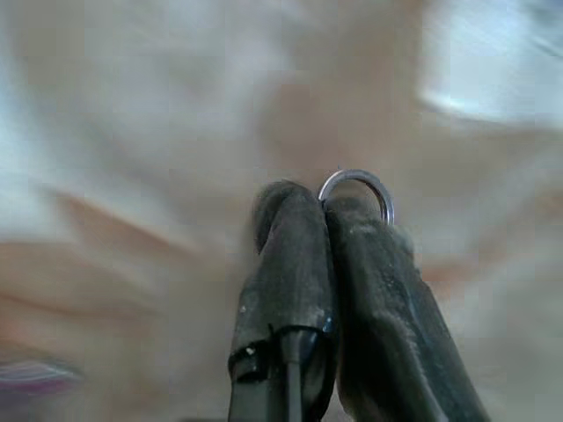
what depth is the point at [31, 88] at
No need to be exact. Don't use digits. Three inches
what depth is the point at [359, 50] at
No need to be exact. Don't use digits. Four inches
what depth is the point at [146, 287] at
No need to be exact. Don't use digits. Four inches
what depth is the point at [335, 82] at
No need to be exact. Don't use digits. Four inches
